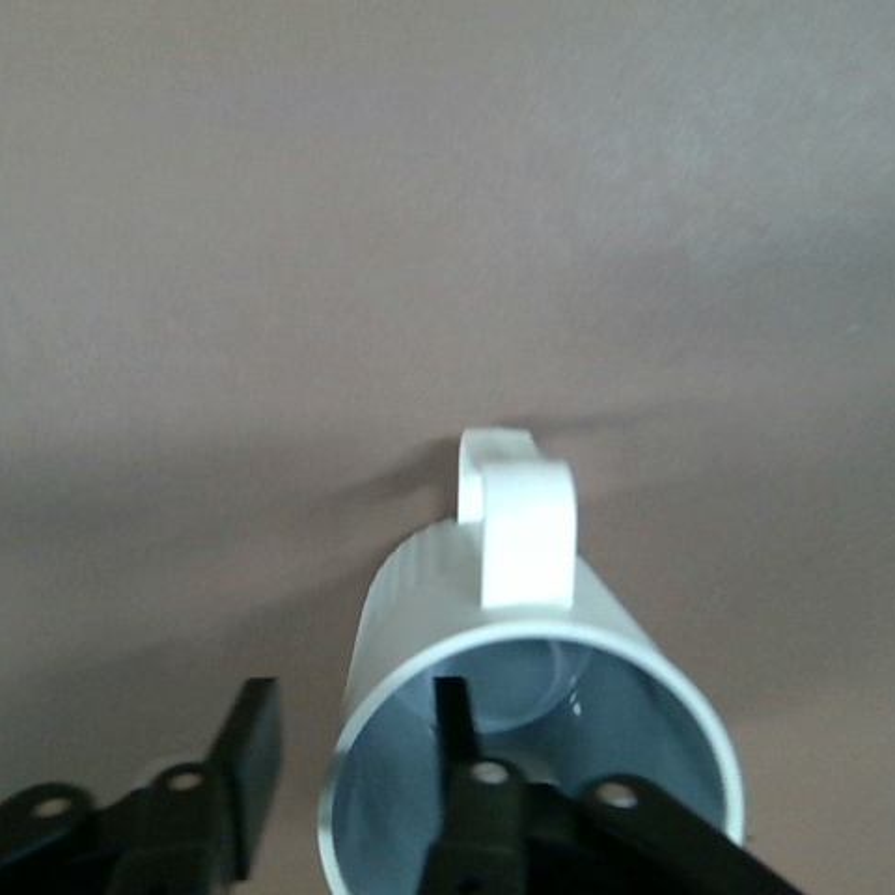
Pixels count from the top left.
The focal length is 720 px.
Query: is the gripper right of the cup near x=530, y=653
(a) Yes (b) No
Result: b
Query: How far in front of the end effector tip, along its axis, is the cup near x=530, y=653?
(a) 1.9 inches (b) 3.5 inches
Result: a
